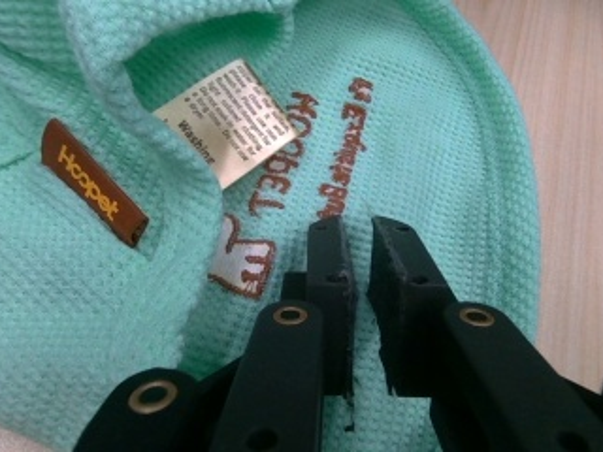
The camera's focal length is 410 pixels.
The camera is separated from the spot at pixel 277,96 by 11.2 centimetres.
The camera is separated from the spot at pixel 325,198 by 10.1 centimetres.
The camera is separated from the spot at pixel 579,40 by 16.3 centimetres.
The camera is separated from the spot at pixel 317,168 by 10.5 centimetres.
